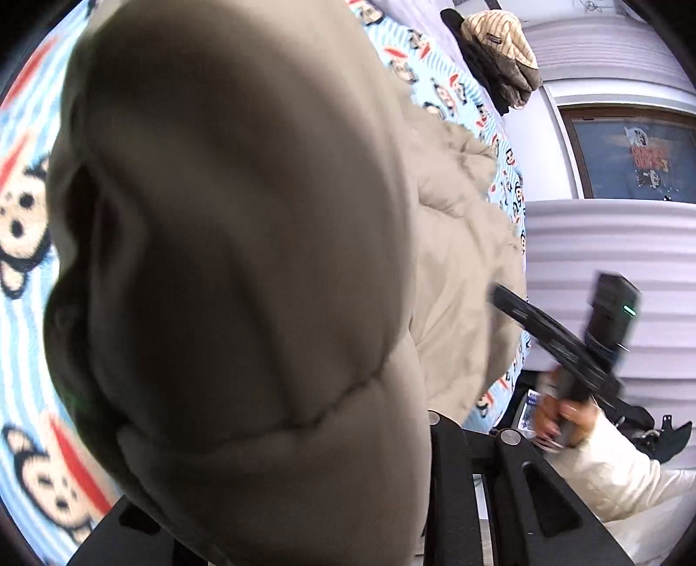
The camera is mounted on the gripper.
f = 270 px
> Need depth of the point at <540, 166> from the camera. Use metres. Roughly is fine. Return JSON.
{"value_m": 1.05}
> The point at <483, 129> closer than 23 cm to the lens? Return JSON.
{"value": false}
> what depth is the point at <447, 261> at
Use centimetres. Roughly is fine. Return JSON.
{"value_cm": 17}
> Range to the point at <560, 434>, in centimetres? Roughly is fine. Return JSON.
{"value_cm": 20}
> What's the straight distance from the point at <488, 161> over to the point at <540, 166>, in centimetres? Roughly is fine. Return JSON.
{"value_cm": 124}
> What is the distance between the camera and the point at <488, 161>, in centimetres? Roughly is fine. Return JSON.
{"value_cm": 29}
